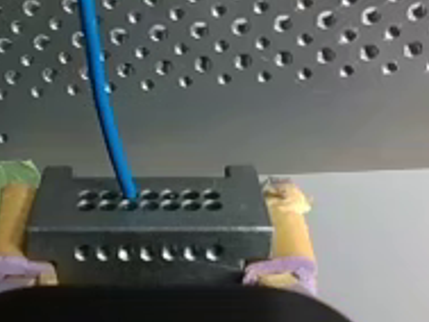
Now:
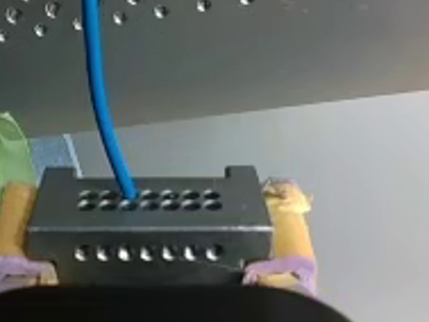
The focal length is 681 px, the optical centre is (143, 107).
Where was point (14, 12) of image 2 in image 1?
[51, 72]
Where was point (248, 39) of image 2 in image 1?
[261, 112]
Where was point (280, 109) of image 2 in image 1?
[282, 175]
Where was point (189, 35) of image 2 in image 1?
[208, 104]
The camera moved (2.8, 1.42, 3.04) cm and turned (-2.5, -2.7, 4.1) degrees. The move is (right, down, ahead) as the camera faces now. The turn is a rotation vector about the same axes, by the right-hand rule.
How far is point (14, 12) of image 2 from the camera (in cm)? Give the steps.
In image 1: (51, 72)
Lens distortion: small
Corrected for the turn = (51, 72) rotated by (2.5, 2.7, -4.1) degrees = (80, 48)
Parallax in x = 80 - 14 = 66 px
Pixels from centre = 80 - 143 = -63 px
Depth = (focal length * move right - pixels from centre * move ahead) / parallax = (681 * 2.8 - (-63) * 3.04) / 66 = (1906.8 - (-191.52)) / 66 = 2098.32 / 66 = 31.8 cm
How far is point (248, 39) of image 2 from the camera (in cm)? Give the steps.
In image 1: (261, 112)
Lens distortion: small
Corrected for the turn = (261, 112) rotated by (2.5, 2.7, -4.1) degrees = (293, 73)
Parallax in x = 293 - 248 = 45 px
Pixels from centre = 293 - 143 = 150 px
Depth = (focal length * move right - pixels from centre * move ahead) / parallax = (681 * 2.8 - 150 * 3.04) / 45 = (1906.8 - 456) / 45 = 1450.8 / 45 = 32.2 cm
